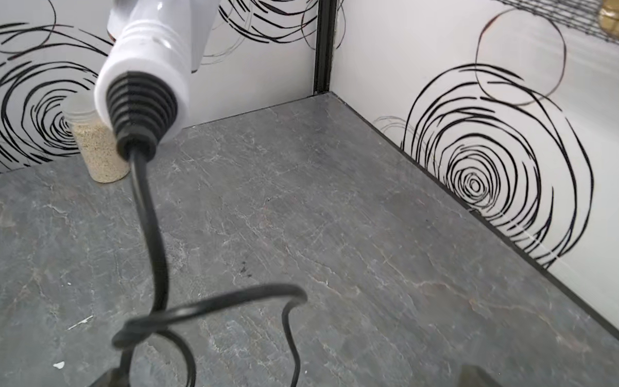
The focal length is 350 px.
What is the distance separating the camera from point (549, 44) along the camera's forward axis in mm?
431

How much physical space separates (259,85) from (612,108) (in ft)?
2.014

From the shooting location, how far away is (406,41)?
0.619 m

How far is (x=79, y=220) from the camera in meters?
0.490

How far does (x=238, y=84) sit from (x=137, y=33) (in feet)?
2.106

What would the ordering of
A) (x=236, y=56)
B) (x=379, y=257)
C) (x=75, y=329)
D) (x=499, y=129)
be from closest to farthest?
(x=75, y=329) < (x=379, y=257) < (x=499, y=129) < (x=236, y=56)

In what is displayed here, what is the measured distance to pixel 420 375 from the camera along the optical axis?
37.6 centimetres

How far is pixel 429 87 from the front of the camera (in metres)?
0.604

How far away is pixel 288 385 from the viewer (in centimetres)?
35.8

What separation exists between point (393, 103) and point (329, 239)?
32.4 cm

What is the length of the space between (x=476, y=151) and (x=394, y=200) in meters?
0.147

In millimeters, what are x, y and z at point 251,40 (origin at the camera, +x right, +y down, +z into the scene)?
(-124, -301, 718)

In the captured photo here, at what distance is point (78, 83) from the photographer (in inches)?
23.55

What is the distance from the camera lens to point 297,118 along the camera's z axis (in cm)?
71.9

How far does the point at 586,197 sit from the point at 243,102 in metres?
0.637

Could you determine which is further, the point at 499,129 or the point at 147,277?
the point at 499,129

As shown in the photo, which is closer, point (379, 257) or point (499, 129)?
point (379, 257)

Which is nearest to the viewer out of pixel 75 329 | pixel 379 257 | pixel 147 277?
pixel 75 329

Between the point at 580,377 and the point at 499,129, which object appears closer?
the point at 580,377

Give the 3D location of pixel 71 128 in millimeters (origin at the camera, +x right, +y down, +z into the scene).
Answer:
(-351, -89, 491)

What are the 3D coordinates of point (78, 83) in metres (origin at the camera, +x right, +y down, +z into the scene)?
(-0.417, -0.184, 0.601)

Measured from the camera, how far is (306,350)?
0.386m

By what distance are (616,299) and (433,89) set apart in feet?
1.199
